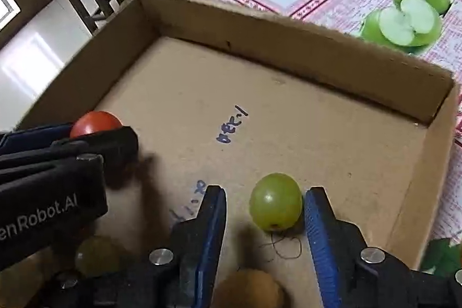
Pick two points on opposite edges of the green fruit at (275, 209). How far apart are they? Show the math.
True size ≈ 2.4 cm
Edges: (275, 173), (275, 231)
Size in pixels = 231 - 173 = 58 px
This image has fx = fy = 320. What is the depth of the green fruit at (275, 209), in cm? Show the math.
Distance = focal length * true size / size in pixels = 320 * 2.4 / 58 = 13.2 cm
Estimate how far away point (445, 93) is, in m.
0.128
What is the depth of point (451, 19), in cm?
18.5
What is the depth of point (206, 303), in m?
0.071
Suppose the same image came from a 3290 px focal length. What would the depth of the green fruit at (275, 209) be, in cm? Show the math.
Distance = focal length * true size / size in pixels = 3290 * 2.4 / 58 = 136.1 cm
